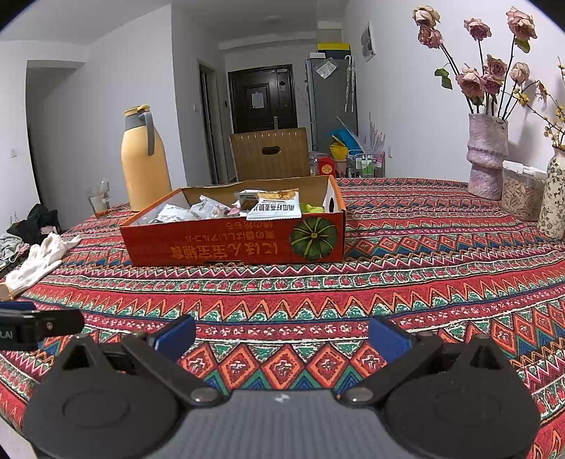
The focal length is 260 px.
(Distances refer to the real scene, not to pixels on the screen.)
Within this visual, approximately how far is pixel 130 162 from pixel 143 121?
0.124m

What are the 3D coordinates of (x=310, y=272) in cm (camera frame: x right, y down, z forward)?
(3.3, 5.2, 31.7)

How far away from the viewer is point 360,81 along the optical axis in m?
2.431

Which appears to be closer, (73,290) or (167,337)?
(167,337)

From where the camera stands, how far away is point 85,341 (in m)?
0.065

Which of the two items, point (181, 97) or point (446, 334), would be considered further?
point (181, 97)

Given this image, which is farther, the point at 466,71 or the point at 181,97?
the point at 181,97

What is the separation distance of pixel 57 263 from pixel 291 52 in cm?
491.8

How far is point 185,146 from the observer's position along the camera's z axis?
111.11 inches

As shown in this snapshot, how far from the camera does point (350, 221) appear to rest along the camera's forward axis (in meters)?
0.461

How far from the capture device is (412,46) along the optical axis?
1.106 metres

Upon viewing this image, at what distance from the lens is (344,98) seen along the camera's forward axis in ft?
9.185

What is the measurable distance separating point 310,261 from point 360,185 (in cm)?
44.0

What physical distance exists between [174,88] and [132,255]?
9.119ft

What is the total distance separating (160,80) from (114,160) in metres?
1.128

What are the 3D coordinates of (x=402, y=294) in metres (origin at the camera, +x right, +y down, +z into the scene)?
(0.129, 0.067, 0.257)

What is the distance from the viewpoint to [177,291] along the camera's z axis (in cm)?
30.0

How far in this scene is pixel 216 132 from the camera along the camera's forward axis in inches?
153.60

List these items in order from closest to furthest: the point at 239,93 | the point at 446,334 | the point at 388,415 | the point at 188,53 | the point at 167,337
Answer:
the point at 388,415, the point at 167,337, the point at 446,334, the point at 188,53, the point at 239,93

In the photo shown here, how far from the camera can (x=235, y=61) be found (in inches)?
161.81

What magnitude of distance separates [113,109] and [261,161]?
2.546m

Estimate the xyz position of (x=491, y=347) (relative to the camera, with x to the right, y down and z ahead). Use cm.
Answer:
(6.9, 3.7, 6.0)

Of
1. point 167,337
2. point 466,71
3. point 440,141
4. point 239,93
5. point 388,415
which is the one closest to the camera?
point 388,415
